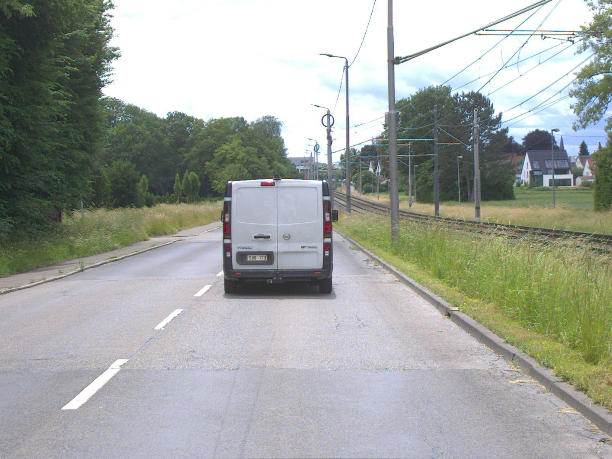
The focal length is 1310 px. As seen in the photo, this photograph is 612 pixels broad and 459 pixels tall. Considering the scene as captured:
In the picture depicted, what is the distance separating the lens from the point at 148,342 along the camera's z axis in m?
14.0

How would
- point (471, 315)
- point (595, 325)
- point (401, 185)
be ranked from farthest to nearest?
point (401, 185) → point (471, 315) → point (595, 325)

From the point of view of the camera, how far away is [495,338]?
14.3 m

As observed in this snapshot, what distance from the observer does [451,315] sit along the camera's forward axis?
58.8 feet

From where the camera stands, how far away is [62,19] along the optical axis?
40.1 m

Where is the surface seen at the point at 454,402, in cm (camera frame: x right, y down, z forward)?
(116, 134, 1020)

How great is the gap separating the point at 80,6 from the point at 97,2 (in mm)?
8714

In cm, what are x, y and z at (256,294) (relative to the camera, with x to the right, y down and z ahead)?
(-82, 105, 2149)

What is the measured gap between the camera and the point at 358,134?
68000 millimetres

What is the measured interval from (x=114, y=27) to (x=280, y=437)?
45.0 metres

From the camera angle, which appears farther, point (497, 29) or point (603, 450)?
point (497, 29)

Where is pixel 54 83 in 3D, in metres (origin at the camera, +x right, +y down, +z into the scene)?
(-8.03, -4.63, 41.81)

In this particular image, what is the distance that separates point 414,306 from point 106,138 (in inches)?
1388

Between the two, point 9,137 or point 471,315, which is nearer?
point 471,315

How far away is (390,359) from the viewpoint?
12800 millimetres

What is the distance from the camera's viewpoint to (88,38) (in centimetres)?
4718

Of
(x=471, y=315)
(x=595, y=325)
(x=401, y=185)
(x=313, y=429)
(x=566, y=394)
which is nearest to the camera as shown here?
(x=313, y=429)

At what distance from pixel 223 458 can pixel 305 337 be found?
271 inches

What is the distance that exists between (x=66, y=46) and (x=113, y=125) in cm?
1375

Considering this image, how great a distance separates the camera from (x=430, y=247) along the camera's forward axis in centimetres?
2755

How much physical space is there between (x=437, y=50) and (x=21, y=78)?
42.9ft

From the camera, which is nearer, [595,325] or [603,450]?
[603,450]

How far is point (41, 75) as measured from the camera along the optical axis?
1691 inches
